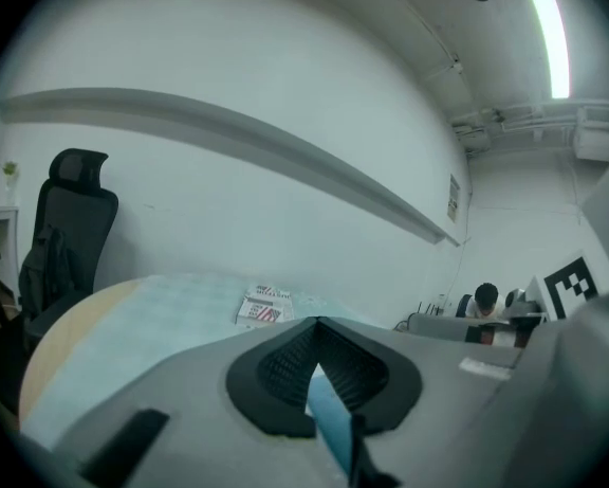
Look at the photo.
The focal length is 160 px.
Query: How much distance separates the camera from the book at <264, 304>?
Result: 52.4 cm
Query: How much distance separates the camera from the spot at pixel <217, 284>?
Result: 63.1 cm
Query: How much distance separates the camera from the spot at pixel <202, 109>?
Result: 56.5 cm
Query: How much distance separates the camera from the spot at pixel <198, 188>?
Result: 70.6 cm
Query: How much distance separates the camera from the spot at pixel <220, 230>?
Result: 77.5 cm
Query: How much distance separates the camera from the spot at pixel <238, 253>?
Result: 82.2 cm
